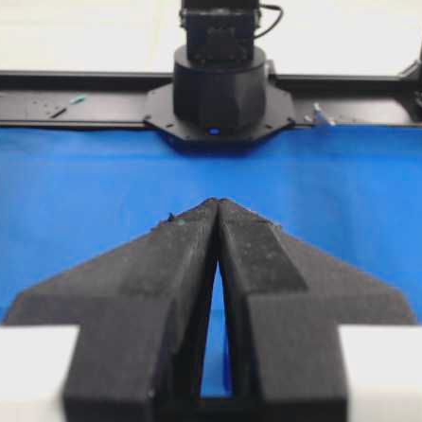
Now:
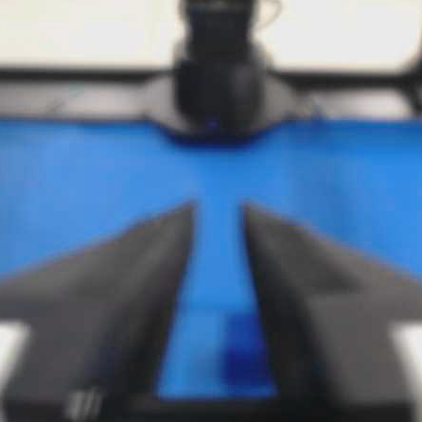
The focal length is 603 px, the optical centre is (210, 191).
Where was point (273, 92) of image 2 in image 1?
[274, 99]
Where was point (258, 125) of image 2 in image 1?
[259, 131]
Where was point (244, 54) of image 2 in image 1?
[244, 61]
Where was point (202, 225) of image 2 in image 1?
moved
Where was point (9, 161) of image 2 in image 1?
[12, 167]
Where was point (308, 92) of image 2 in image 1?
[310, 98]
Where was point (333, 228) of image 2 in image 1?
[334, 235]
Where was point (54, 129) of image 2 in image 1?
[56, 135]
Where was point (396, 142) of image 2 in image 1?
[397, 149]
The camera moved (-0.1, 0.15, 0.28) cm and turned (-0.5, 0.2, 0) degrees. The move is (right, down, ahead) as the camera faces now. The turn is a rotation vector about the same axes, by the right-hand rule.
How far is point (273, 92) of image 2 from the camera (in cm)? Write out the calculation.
In image 1: (274, 99)
Lens distortion: small
Without the rotation = (274, 99) rotated by (0.5, -0.2, 0) degrees = (272, 94)
Parallax in y = 94 - 92 = 2 px, too small to triangulate
Depth: about 84.2 cm
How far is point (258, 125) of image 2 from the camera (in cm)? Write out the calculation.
In image 1: (259, 131)
Lens distortion: small
Without the rotation = (259, 131) rotated by (0.5, -0.2, 0) degrees = (257, 126)
Parallax in x = 257 - 258 = -1 px, too small to triangulate
Depth: about 76.2 cm
